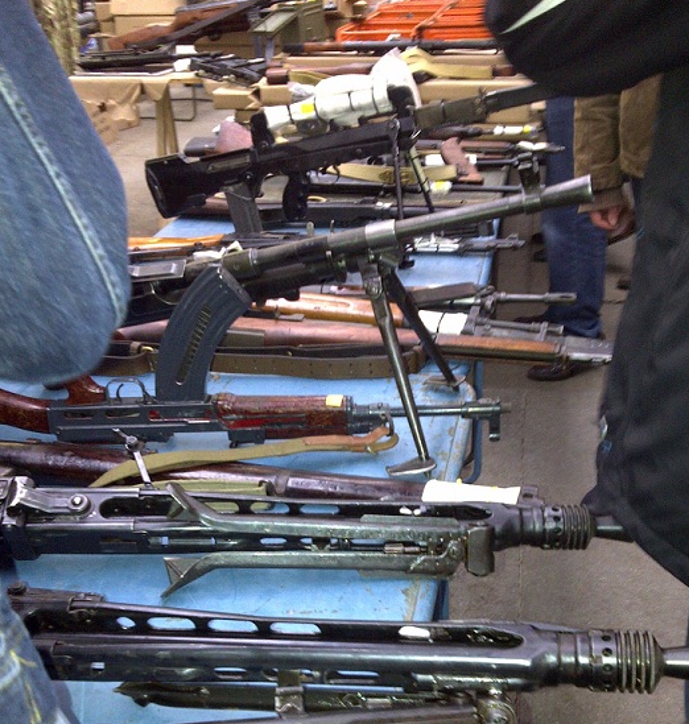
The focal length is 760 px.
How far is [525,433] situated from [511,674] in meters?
2.19

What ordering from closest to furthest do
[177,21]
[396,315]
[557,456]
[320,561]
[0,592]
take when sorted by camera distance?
1. [0,592]
2. [320,561]
3. [396,315]
4. [557,456]
5. [177,21]

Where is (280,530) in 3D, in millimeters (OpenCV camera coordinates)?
(-97, 256, 1143)

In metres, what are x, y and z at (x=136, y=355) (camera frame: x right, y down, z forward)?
(-0.52, -0.02, 1.90)

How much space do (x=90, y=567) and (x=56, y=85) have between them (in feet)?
3.41

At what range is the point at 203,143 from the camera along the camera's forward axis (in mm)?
2772

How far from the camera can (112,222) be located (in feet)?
1.51

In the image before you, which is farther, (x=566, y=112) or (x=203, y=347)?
(x=566, y=112)

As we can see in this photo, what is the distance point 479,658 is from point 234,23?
4.80m

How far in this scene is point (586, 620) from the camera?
84.9 inches

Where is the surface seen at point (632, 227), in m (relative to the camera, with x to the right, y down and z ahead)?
(0.77, -0.36, 2.04)

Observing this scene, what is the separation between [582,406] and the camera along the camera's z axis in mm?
3115

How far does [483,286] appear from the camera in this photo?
6.81 feet

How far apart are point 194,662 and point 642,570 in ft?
5.87

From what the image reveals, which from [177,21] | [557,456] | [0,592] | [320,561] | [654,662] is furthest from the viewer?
[177,21]

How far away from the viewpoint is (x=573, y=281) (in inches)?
124

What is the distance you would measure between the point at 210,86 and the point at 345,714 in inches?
133

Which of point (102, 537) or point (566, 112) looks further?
point (566, 112)

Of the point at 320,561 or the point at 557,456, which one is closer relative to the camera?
the point at 320,561

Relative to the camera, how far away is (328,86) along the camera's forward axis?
7.61 ft

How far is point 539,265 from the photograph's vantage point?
434cm

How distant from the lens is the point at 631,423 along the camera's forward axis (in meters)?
1.00

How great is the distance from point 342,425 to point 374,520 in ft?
1.50
